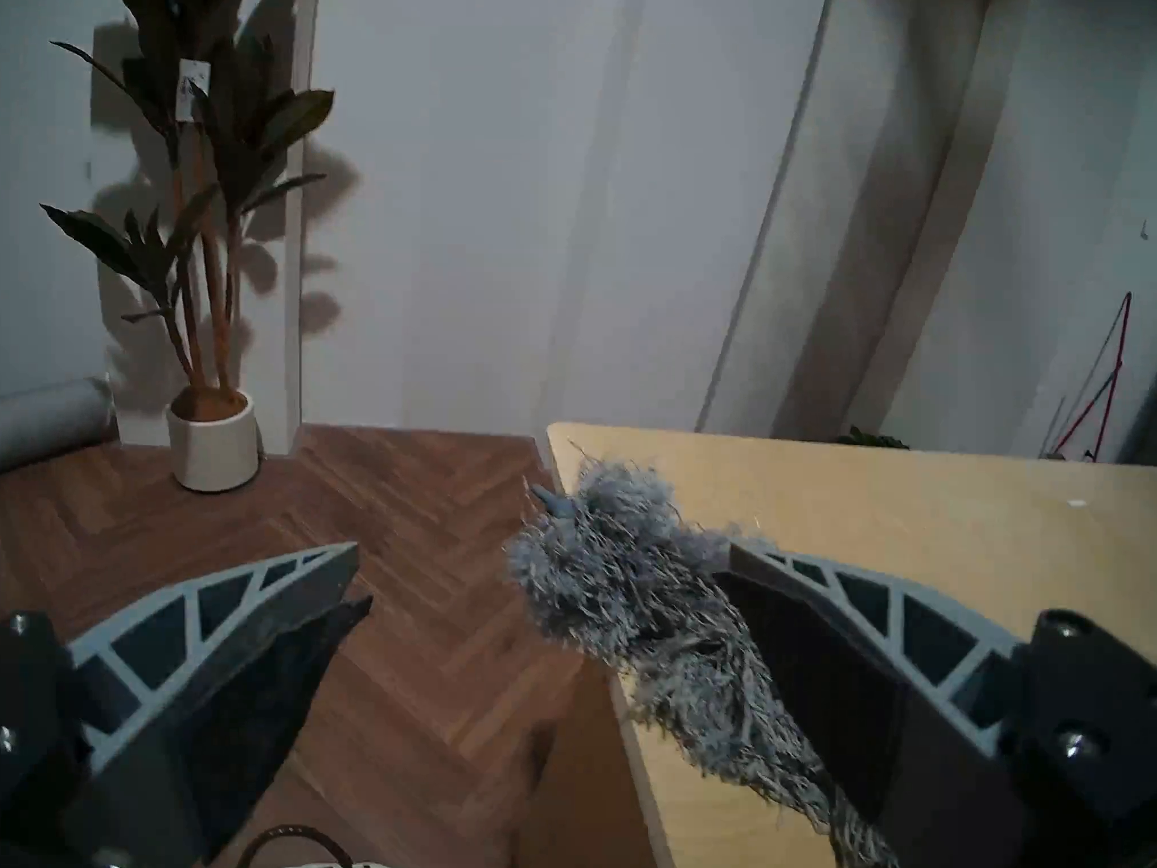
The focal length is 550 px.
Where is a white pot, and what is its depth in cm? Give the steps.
Location: (214, 455)
Edges: (171, 451), (257, 437)
Apparent size = sqrt((257 - 171)**2 + (451 - 437)**2) = 87 px
True size ~ 21.9 cm
Depth = focal length * true size / apparent size = 550 * 21.9 / 87 = 138.4 cm
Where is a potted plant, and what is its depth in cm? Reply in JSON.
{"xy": [199, 83], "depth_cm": 101.9}
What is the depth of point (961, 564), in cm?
42.5
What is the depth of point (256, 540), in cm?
128.0
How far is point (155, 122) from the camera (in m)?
1.041
